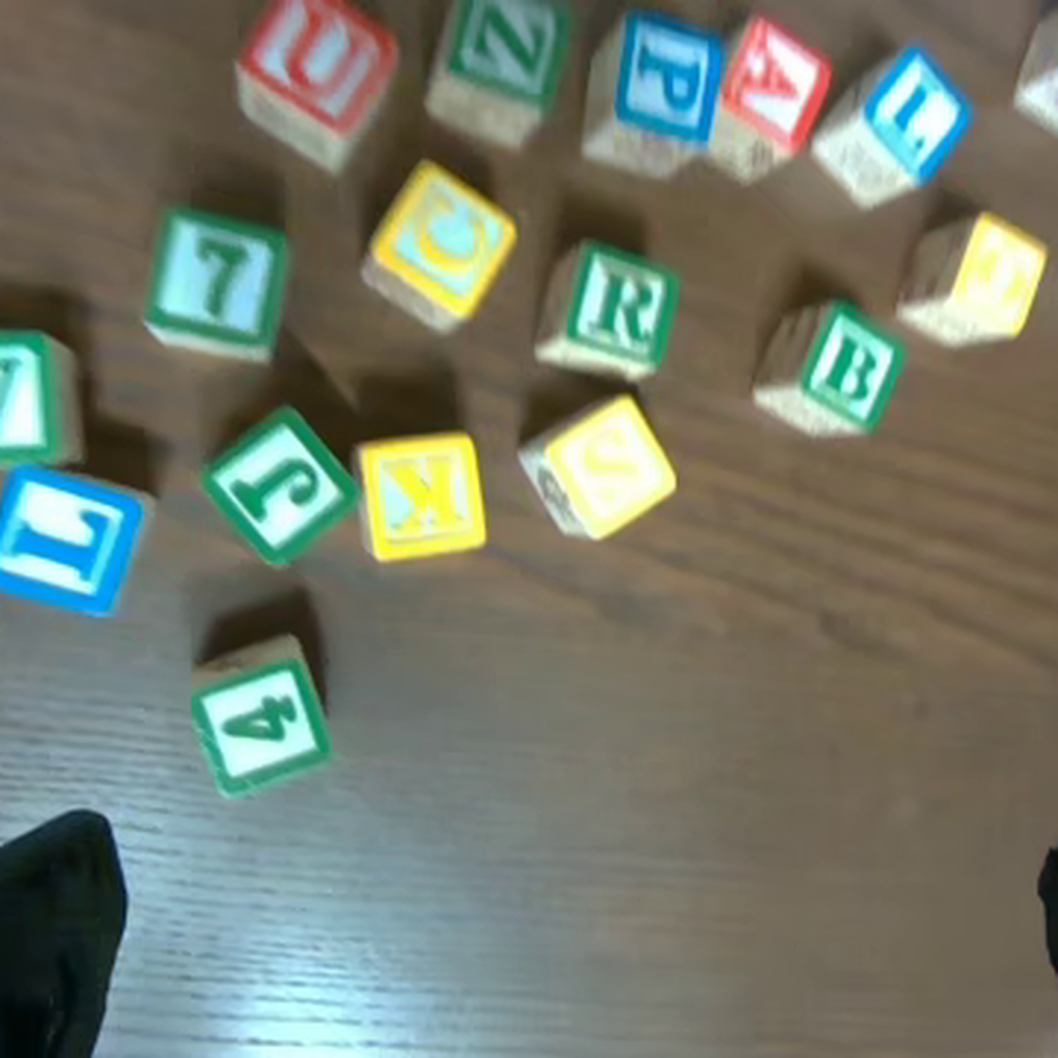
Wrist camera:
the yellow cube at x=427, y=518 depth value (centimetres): 25.4
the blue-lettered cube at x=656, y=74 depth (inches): 10.5
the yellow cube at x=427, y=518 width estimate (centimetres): 3.1
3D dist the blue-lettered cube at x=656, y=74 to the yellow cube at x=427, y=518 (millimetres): 139
